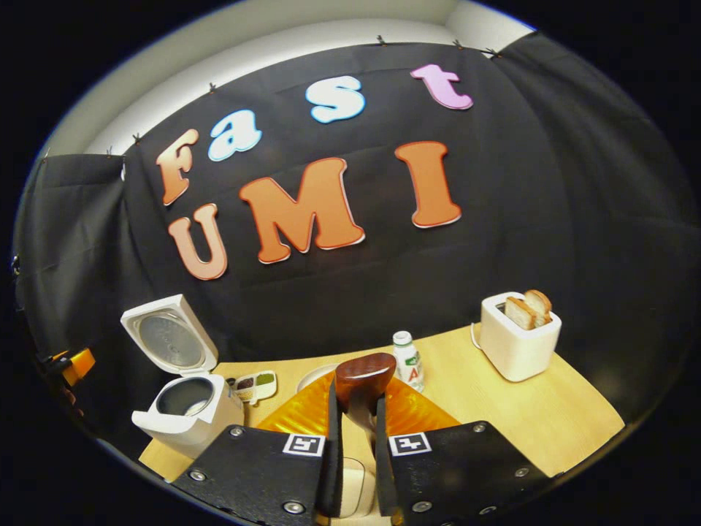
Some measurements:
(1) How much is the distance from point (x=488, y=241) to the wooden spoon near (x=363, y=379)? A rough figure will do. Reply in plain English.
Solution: They're about 28 in apart.
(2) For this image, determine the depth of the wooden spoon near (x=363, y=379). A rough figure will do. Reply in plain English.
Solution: It's about 4 in away.
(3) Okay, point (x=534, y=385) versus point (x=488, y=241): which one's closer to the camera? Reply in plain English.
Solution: That would be point (x=534, y=385).
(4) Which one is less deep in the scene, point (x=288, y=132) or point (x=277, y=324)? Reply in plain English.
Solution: Point (x=288, y=132) is nearer the lens.
